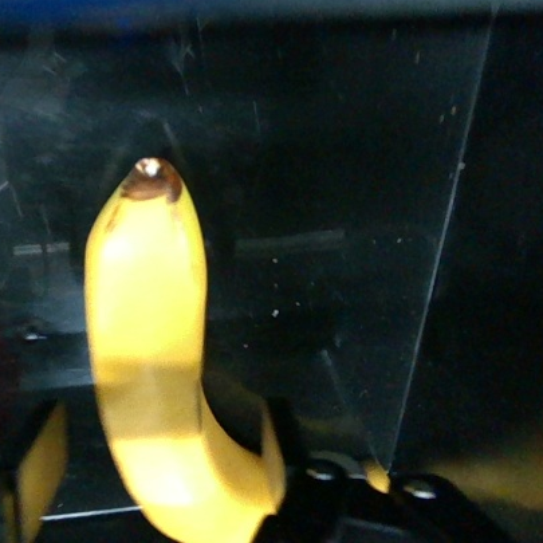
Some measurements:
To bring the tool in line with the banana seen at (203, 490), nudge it right.
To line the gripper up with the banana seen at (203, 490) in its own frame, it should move 1.2 centimeters to the right and 3.2 centimeters down.
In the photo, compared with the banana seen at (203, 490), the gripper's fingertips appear higher.
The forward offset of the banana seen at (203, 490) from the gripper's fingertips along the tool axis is 1.5 centimeters.
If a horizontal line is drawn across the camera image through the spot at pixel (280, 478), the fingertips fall above it.
